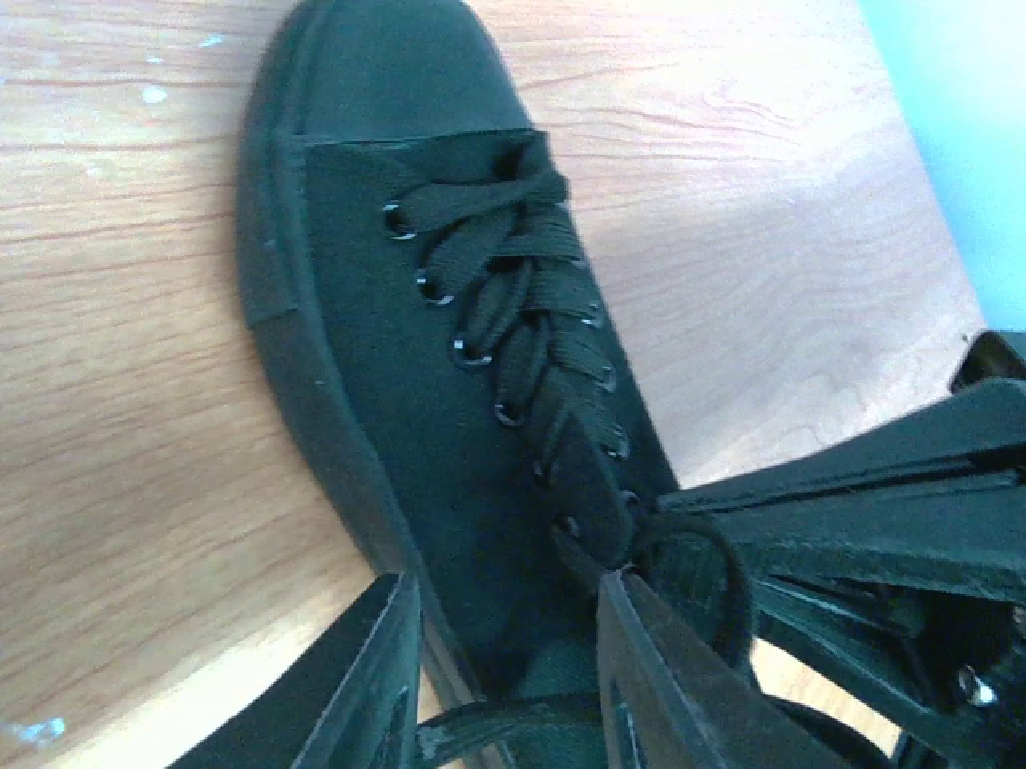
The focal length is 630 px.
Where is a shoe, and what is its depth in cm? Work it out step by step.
Location: (443, 356)
Edge pixels: (281, 409), (598, 292)
Size in the image = sqrt((598 - 281)^2 + (409 - 292)^2) = 338 px
Real size ≈ 8.2 cm
Distance = focal length * real size / size in the image = 630 * 8.2 / 338 = 15.3 cm
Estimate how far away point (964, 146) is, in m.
0.556
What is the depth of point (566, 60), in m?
0.255
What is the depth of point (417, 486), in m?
0.135
